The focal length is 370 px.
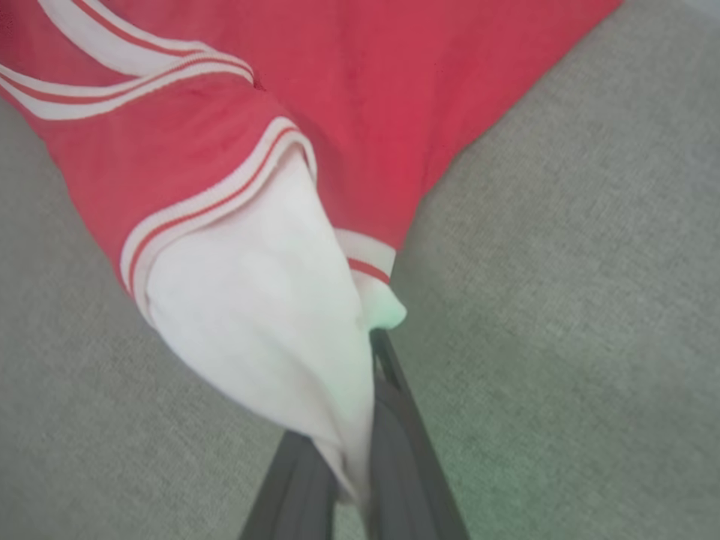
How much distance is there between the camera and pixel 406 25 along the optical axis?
15.0cm

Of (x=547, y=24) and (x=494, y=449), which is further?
(x=547, y=24)

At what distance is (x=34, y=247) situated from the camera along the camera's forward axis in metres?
0.171

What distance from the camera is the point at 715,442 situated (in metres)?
0.138

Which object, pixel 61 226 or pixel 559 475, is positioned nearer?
pixel 559 475

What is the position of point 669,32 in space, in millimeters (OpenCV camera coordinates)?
(157, -121, 186)

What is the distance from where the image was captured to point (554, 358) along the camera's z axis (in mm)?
146

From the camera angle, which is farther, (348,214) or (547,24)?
(547,24)

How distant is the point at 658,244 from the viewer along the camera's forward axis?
0.510 ft

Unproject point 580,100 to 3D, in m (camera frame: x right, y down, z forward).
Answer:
(0.102, -0.079, 0.173)

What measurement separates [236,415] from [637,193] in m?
0.193

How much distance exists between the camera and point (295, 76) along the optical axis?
148 mm

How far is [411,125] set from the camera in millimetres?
145

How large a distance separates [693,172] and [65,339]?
0.949 feet

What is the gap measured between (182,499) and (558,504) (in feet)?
0.474

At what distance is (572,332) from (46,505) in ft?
0.767

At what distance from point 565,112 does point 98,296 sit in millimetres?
228

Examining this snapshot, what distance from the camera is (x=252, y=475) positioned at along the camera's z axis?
14.6cm

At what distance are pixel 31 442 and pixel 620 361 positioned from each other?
0.251 m

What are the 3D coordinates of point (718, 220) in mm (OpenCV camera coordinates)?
(152, -21, 158)

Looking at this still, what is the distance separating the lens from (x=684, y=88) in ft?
0.578
